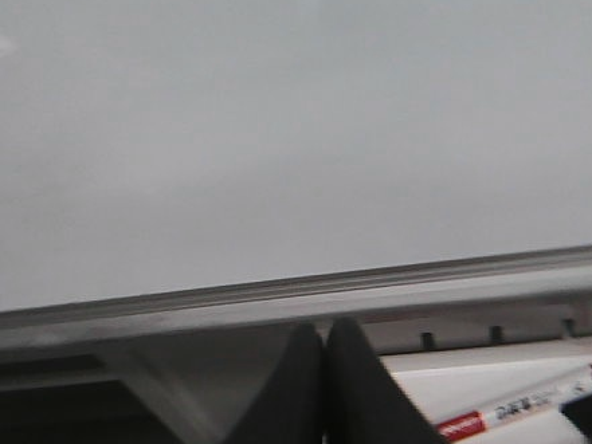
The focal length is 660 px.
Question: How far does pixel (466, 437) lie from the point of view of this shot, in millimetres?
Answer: 389 mm.

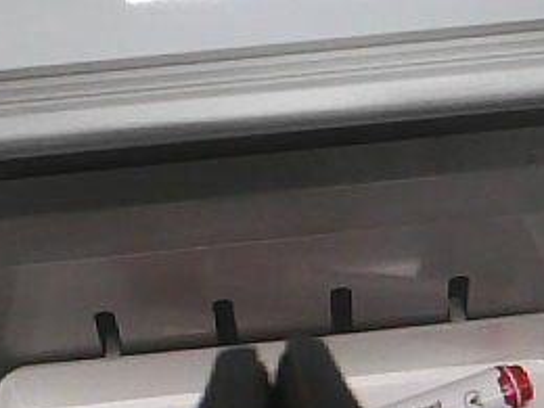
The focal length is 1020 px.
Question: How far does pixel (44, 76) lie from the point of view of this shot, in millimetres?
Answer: 248 mm.

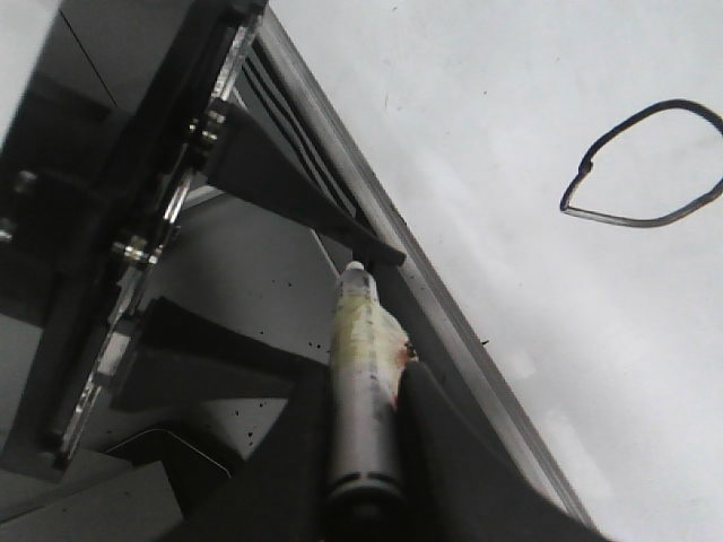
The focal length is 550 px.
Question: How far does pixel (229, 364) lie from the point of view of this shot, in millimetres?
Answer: 163 mm.

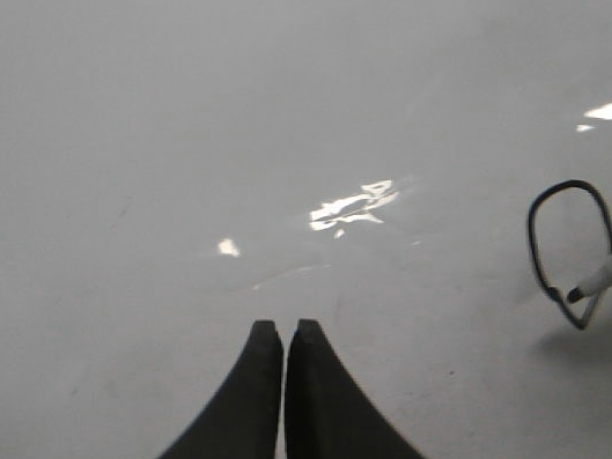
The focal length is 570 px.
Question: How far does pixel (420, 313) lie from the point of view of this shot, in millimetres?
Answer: 260 mm.

